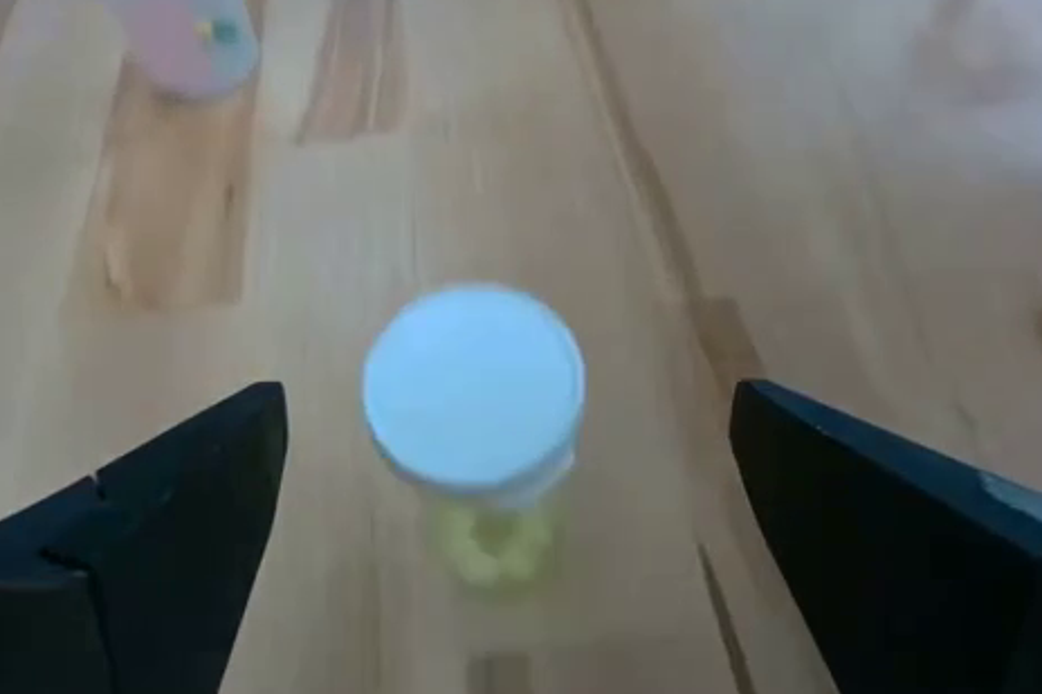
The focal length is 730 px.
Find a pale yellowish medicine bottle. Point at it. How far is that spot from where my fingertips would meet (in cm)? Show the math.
Where the fingertips would meet: pixel (529, 416), depth ≈ 10.9 cm
Pale yellowish medicine bottle: pixel (474, 378), depth ≈ 9.1 cm
Ahead = object depth − fingertip depth = 9.1 − 10.9 = -1.8 cm
Right of the fingertips ≈ -0.9 cm
Down from the fingertips ≈ -0.8 cm
Straight-line distance = √(ahead² + right² + down²) = √((-1.8)² + (-0.9)² + (-0.8)²) = 2.2 cm
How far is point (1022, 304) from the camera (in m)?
0.153
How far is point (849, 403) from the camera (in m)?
0.143
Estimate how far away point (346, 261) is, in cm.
17.3
